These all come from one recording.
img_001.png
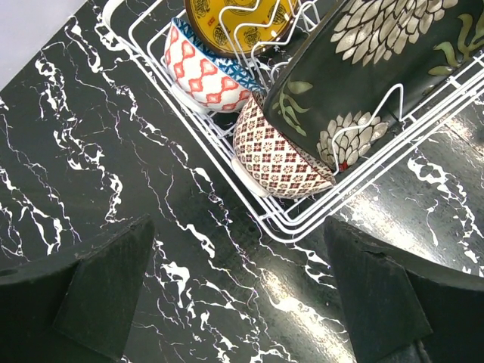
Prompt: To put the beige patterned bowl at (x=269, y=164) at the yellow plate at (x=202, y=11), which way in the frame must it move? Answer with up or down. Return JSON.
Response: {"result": "up"}

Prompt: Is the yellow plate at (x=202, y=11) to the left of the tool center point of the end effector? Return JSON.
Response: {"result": true}

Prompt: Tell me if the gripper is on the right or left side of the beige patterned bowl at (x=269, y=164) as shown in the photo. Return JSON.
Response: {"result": "left"}

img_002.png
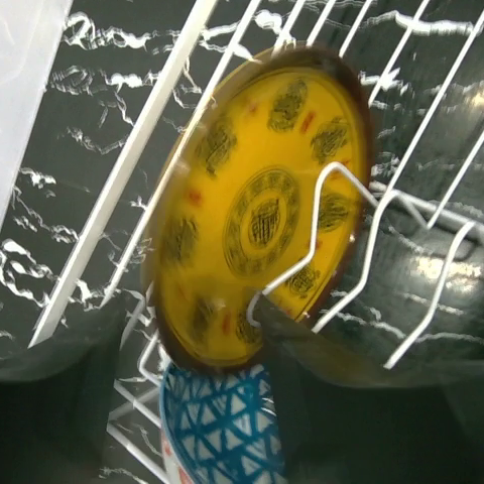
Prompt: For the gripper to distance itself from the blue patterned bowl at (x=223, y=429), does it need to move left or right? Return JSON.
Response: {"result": "left"}

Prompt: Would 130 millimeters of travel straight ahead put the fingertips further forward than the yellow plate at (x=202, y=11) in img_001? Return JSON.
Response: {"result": false}

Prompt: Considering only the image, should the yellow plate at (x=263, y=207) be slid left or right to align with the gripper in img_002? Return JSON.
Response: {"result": "left"}

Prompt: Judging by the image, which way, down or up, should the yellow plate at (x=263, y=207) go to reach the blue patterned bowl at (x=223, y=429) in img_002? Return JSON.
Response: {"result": "down"}

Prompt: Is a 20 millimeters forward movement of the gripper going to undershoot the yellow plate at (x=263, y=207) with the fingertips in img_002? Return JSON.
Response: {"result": true}

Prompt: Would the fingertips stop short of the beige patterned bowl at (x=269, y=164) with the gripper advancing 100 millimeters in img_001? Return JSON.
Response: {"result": false}

